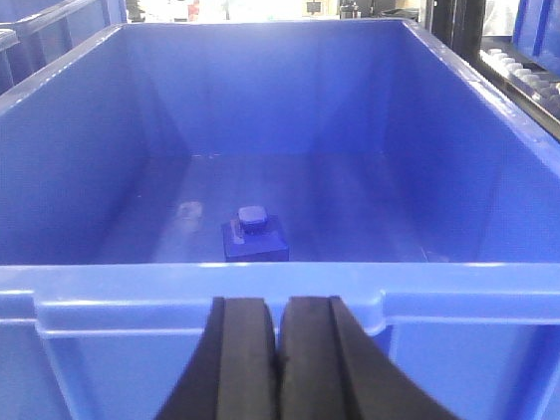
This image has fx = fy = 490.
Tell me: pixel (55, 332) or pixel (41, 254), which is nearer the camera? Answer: pixel (55, 332)
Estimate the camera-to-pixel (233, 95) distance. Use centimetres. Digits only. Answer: 60.7
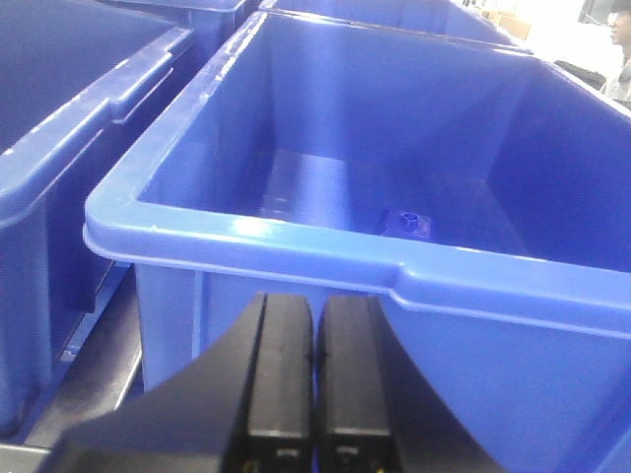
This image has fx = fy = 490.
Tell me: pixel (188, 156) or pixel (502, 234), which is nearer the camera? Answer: pixel (188, 156)
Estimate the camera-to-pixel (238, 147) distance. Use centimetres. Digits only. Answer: 41.7
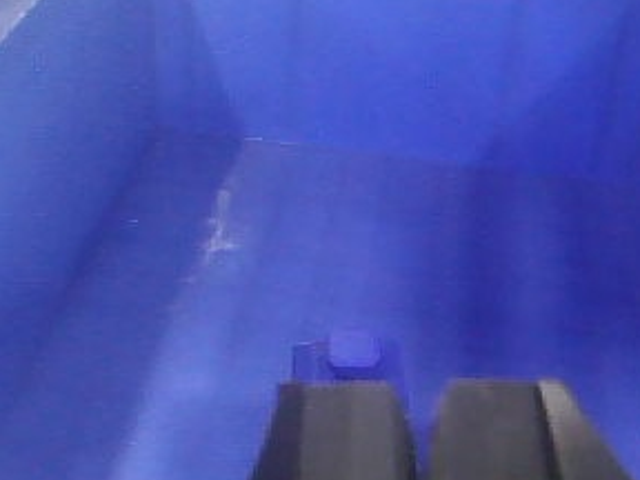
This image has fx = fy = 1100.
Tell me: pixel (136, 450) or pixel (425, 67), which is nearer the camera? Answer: pixel (136, 450)
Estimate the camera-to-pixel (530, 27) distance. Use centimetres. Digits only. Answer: 66.2
